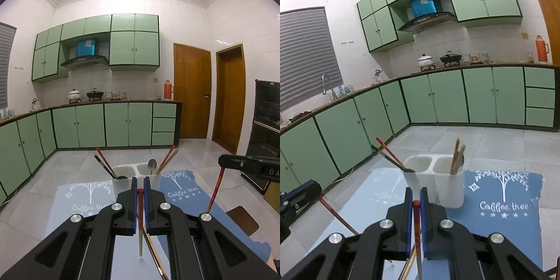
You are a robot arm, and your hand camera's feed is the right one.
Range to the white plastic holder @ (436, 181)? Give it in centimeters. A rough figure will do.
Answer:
about 36 cm
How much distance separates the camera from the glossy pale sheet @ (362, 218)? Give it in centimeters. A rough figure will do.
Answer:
about 41 cm
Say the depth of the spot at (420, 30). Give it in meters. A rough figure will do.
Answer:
about 2.17 m
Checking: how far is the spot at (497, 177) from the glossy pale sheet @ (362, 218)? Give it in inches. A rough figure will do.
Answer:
about 17 in
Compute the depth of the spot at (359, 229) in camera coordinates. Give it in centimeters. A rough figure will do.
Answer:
about 38 cm
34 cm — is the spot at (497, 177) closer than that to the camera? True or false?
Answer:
false
